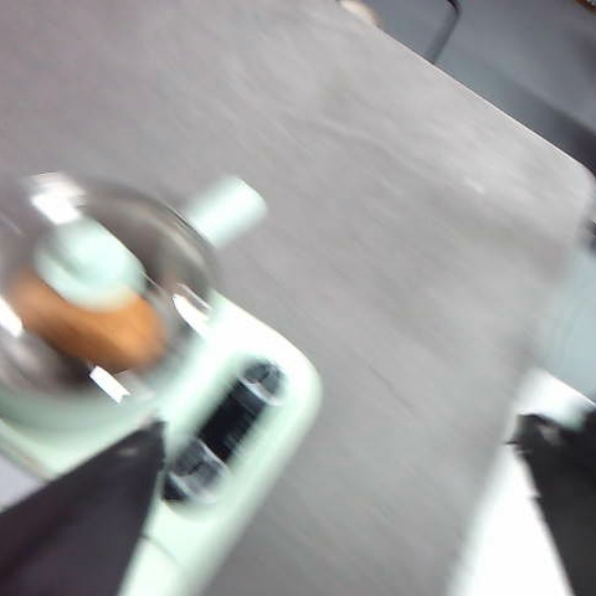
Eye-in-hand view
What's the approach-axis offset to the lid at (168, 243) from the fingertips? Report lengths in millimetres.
268

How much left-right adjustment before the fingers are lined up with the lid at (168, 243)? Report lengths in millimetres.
left by 121

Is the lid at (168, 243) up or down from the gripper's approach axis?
down

